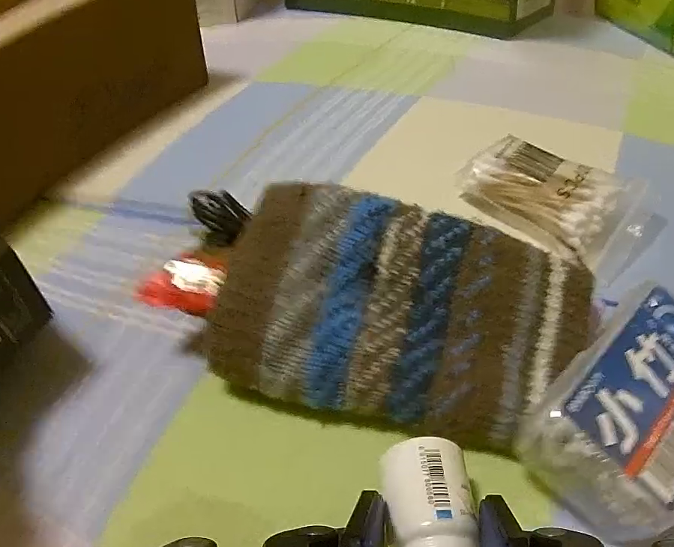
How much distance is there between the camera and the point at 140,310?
0.260 meters

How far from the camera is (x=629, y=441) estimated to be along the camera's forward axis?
0.461 feet

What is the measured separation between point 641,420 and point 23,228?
14.56 inches

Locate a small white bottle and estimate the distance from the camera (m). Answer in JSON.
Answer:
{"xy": [433, 515], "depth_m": 0.122}

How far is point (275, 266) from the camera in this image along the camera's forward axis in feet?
0.685

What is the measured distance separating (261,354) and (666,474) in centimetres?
14.0

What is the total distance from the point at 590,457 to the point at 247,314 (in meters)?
0.126

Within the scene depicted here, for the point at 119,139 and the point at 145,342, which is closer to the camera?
the point at 145,342

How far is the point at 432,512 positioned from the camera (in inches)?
4.84

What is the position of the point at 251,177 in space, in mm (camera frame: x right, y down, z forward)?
(-52, -58, 331)

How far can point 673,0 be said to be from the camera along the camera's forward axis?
1.360 ft

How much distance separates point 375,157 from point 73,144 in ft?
0.716

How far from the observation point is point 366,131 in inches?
14.04

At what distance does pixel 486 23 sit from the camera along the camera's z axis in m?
0.471

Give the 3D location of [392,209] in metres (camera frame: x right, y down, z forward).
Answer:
(0.021, -0.025, 0.218)

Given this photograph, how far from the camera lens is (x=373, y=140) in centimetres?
34.6

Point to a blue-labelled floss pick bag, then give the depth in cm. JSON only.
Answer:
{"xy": [643, 417], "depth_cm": 14.6}

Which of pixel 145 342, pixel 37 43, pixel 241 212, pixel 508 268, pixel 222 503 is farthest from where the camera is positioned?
pixel 37 43

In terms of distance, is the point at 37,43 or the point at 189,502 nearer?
the point at 189,502
